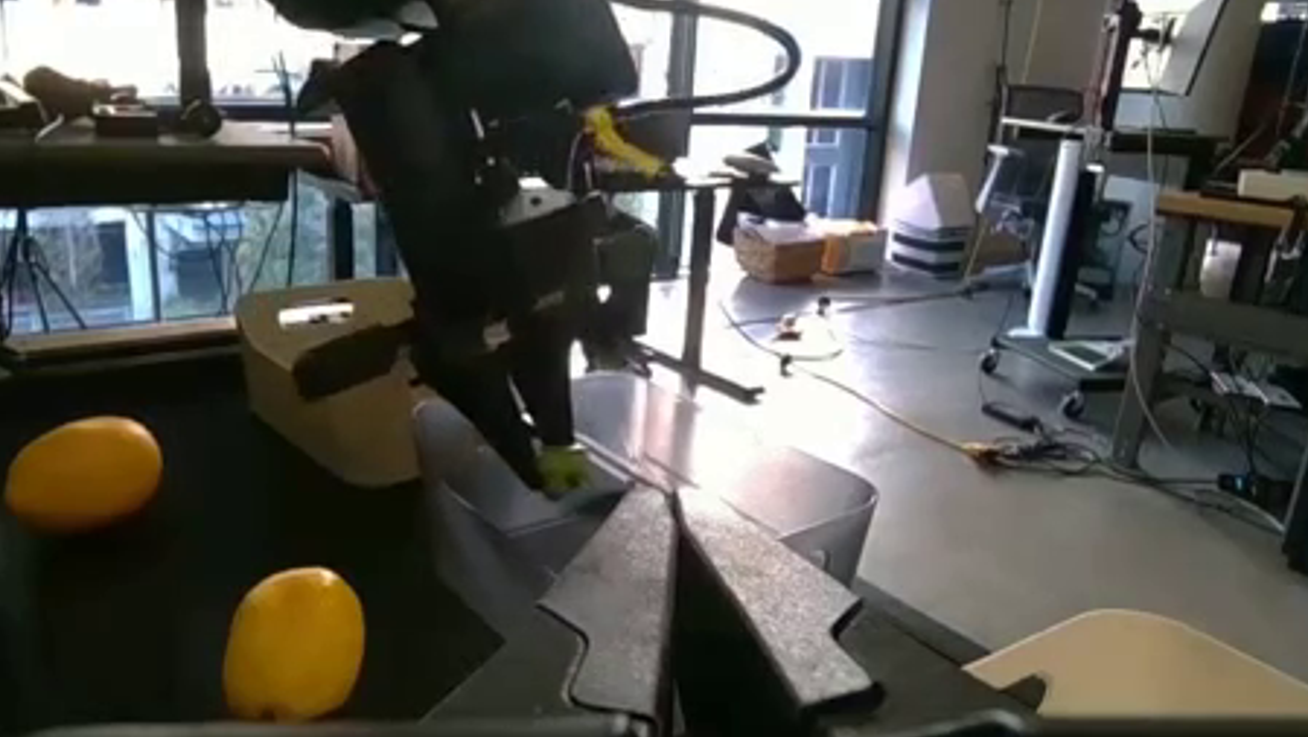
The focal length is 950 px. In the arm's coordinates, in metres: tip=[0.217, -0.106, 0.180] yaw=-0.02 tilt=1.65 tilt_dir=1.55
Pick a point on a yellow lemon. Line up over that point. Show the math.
Yellow lemon: pixel (295, 636)
Going straight down, the gripper lands: below the picture
Error right in the picture ≈ -0.111 m
Error up in the picture ≈ 0.209 m
Picture right, in the arm's axes = (cos(yaw), sin(yaw)) = (cos(-0.02), sin(-0.02)) = (1.000, -0.020)
Picture up, in the arm's axes = (-sin(yaw), cos(yaw)) = (0.020, 1.000)
Move = error right × picture right + error up × picture up = -0.111 × (1.000, -0.020) + 0.209 × (0.020, 1.000) = (-0.107, 0.211) m
Target = tip + move = (0.217, -0.106) + (-0.107, 0.211) = (0.110, 0.105) m
Distance to move = √((-0.107)² + 0.211²) = 0.237 m
Already lined up (within 0.02 m)? 0.237 ≥ 0.02, so no
